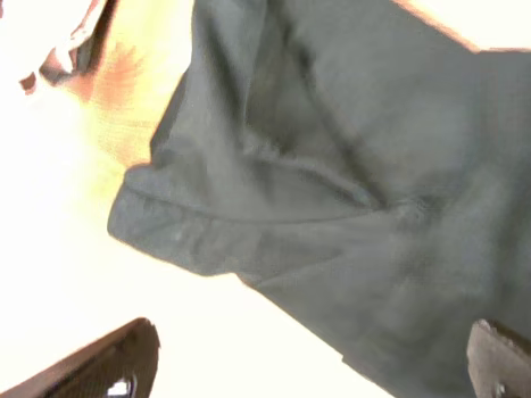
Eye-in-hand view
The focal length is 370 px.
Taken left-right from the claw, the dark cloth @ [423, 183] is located 63mm right.
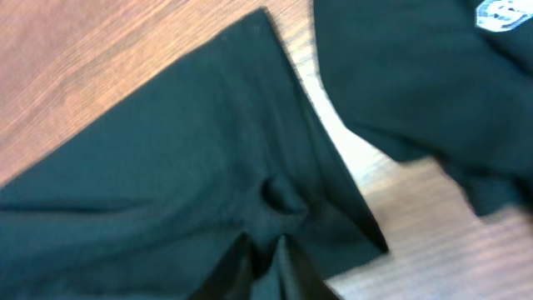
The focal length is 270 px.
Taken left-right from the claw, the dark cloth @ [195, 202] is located 54mm left.
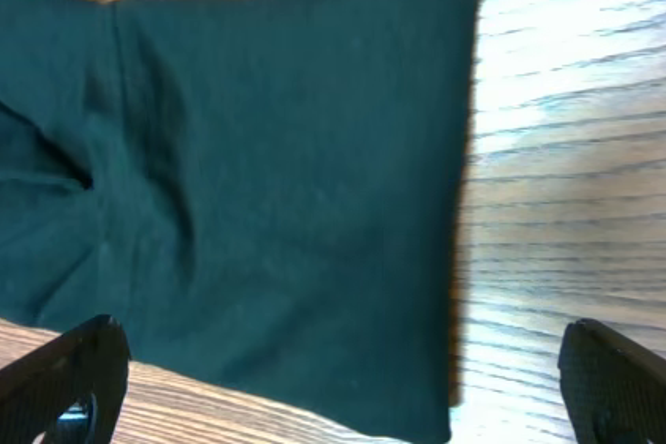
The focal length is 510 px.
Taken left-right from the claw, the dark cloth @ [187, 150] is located 80mm left.
